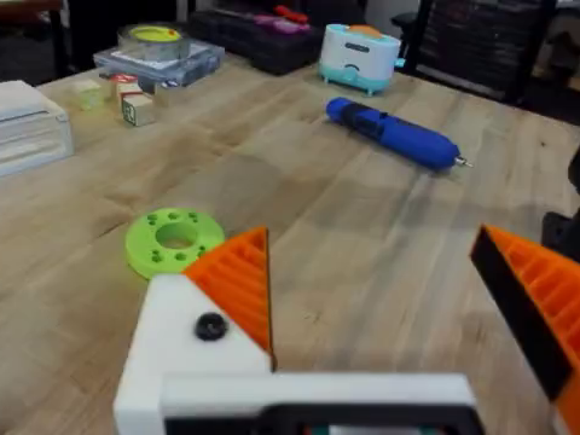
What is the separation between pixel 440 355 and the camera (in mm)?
360

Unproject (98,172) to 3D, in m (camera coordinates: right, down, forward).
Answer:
(-0.214, -0.051, 0.482)

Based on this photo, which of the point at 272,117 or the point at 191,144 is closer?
the point at 191,144

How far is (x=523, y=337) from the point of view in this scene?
0.135 meters

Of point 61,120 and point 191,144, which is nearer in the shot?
point 61,120

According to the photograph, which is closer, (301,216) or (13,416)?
(13,416)

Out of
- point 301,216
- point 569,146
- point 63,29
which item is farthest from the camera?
point 63,29

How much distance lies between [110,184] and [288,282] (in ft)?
0.740

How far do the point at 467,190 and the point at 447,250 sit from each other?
14.5 centimetres

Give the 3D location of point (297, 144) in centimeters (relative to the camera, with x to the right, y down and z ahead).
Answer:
(1.0, -10.1, 61.1)

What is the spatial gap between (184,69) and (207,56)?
0.075 meters

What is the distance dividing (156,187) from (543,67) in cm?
207.3

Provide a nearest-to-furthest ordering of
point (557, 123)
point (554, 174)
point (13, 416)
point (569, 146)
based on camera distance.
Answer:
point (13, 416) → point (554, 174) → point (569, 146) → point (557, 123)

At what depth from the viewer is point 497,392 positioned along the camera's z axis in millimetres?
341

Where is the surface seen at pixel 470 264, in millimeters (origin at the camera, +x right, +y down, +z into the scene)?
(185, 48, 461)

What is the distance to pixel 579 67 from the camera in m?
1.937

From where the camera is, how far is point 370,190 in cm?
54.5

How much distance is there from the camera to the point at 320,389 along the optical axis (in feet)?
0.302

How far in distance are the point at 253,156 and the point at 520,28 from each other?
1449 mm

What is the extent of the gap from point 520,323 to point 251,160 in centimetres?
44.9

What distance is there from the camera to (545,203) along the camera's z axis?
0.590 metres

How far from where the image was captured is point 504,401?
0.335 meters

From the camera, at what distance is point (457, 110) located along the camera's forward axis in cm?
81.1
